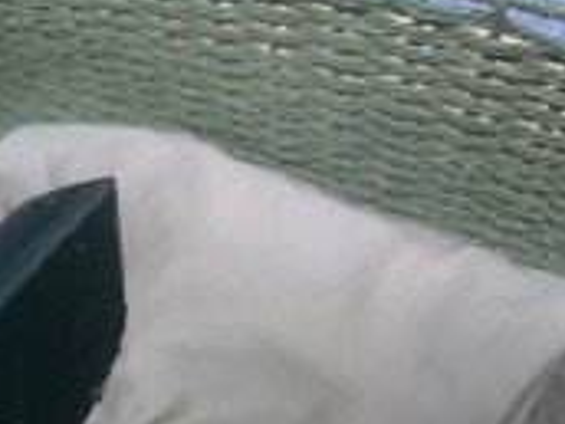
Depth estimate for the surface at column 248, row 271, please.
=> around 10.8 inches
what is distance of the surface at column 225, row 419 to the camera
=> around 9.0 inches
What's the spatial distance between the surface at column 179, row 31 and the surface at column 248, row 271?
=> around 4.1 inches
